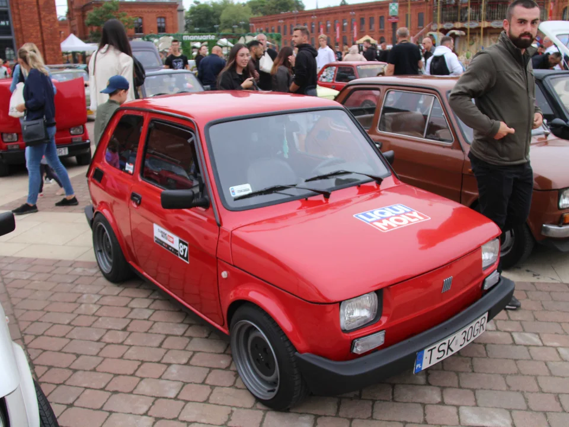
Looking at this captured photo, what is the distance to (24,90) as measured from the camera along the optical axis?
22.0 feet

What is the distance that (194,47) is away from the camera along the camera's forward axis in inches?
1312

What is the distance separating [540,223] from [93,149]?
9833 millimetres

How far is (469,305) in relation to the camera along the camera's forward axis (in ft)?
10.3

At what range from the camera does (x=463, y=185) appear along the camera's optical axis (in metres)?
4.88

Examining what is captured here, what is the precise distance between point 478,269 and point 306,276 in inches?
45.1

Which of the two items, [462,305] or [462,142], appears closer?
[462,305]

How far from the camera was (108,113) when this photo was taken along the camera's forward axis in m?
5.62

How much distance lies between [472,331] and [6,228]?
2608 millimetres

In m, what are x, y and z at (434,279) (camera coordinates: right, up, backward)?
(0.80, -0.35, -2.78)

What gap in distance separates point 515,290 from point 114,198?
11.3 ft

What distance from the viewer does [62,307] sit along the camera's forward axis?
4452 mm

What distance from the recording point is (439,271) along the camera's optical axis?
9.19 feet

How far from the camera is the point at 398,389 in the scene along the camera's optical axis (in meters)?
3.15

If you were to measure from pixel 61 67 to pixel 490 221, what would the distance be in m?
18.6

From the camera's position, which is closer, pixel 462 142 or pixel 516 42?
pixel 516 42

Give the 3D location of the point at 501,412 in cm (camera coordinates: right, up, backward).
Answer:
(121, -111, -291)

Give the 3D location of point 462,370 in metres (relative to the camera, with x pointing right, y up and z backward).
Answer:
(1.13, -1.00, -3.32)

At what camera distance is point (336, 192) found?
11.2 feet

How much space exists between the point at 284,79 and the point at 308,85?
1.47ft

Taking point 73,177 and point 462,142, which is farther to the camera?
point 73,177

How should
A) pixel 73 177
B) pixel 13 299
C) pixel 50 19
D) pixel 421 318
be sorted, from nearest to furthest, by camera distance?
pixel 421 318
pixel 13 299
pixel 73 177
pixel 50 19

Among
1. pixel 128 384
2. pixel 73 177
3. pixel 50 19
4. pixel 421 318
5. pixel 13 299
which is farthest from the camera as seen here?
pixel 50 19
